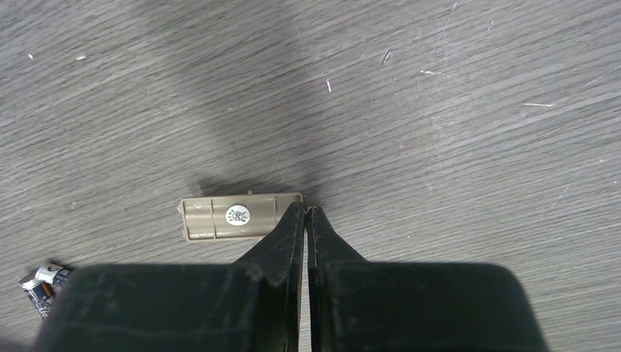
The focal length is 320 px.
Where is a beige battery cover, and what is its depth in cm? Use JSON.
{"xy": [231, 218], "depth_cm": 14.3}
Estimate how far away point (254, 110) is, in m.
0.137
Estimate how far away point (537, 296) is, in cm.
17.1
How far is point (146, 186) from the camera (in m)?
0.156
